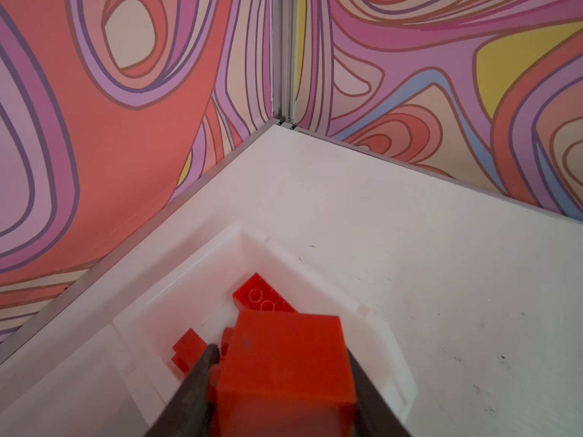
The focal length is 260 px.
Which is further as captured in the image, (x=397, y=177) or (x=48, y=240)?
(x=397, y=177)

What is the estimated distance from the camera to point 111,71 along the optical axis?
0.822 feet

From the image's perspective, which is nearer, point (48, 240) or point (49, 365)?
point (49, 365)

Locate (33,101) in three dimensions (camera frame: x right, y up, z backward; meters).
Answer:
(-0.224, 0.095, -0.207)

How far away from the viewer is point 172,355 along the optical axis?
0.200 m

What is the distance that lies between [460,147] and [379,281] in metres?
0.291

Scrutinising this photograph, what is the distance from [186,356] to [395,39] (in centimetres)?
46.1

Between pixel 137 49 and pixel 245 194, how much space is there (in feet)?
0.651

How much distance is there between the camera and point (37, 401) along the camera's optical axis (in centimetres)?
13.7

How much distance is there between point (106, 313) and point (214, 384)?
0.243 m

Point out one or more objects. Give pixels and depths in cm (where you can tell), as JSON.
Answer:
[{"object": "red brick", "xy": [284, 379]}, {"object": "white bin", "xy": [209, 284], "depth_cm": 22.0}]

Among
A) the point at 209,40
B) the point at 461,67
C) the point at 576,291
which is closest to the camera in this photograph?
the point at 576,291

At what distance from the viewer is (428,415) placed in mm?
211

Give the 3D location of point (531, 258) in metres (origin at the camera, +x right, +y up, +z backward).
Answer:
(0.275, -0.043, -0.312)

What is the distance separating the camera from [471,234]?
0.331 metres

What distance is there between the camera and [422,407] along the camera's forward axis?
0.214 metres

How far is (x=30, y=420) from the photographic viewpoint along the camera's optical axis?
13.7 cm

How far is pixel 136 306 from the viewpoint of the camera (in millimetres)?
171
